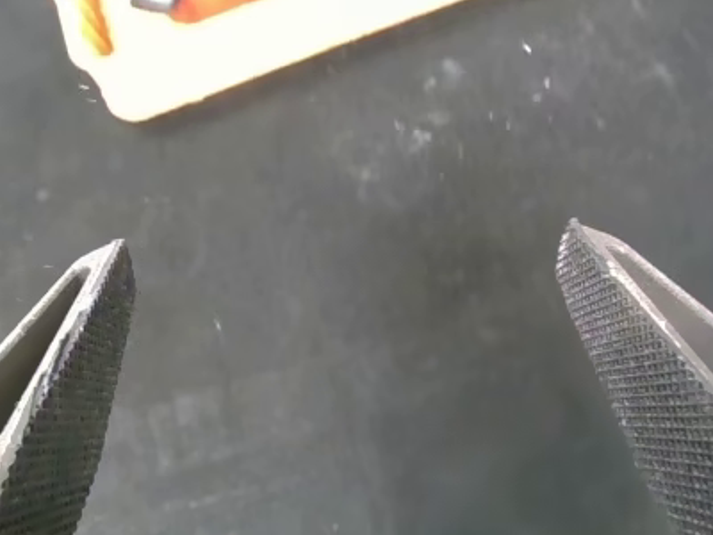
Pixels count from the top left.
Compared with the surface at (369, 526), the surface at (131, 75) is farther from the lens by 8.3 centimetres.
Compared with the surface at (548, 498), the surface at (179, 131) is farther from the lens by 10.2 centimetres.
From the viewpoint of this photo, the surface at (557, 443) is 36.2 centimetres away.
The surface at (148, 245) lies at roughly 41.6 centimetres from the camera.
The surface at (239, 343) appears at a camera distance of 38.8 centimetres.
